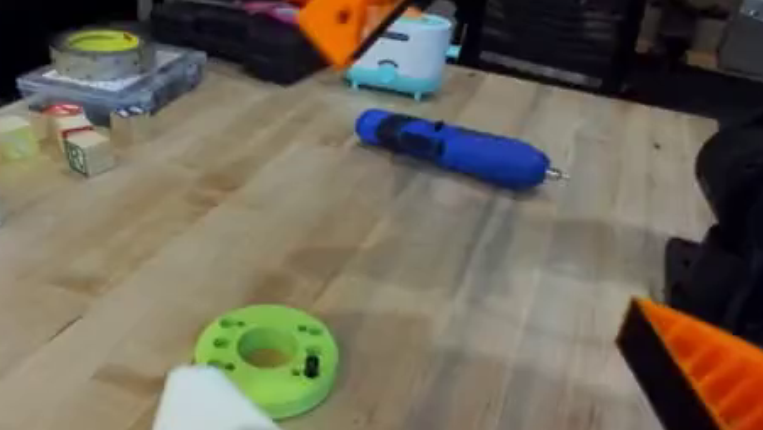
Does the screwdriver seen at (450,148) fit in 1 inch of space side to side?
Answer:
nope
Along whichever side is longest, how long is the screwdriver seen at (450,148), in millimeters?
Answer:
228 millimeters
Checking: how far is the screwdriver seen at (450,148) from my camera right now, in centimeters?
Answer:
62.0 centimeters
